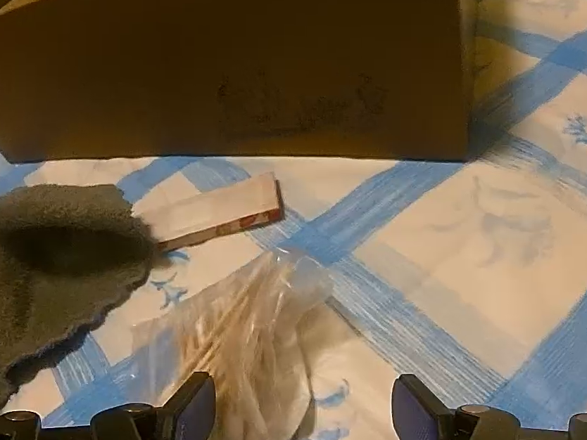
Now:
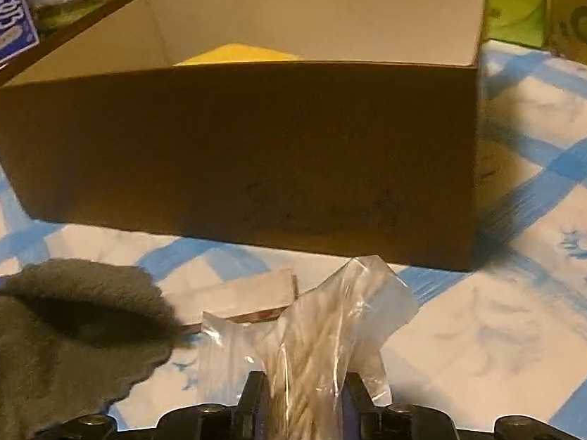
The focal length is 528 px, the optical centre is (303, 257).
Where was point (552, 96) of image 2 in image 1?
out of view
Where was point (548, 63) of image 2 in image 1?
out of view
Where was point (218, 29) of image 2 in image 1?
out of view
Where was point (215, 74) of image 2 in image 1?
out of view
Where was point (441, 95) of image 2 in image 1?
out of view
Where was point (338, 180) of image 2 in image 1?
[314, 70]
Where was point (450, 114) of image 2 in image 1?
out of view
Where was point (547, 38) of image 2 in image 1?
out of view
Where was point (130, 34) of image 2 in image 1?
out of view
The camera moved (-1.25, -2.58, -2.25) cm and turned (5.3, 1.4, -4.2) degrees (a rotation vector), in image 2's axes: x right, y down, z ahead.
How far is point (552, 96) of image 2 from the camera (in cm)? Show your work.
Same point in image 1: out of view, so can't triangulate
Estimated depth ≈ 39.8 cm
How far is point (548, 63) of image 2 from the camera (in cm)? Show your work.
Same point in image 1: out of view, so can't triangulate
Estimated depth ≈ 43.2 cm
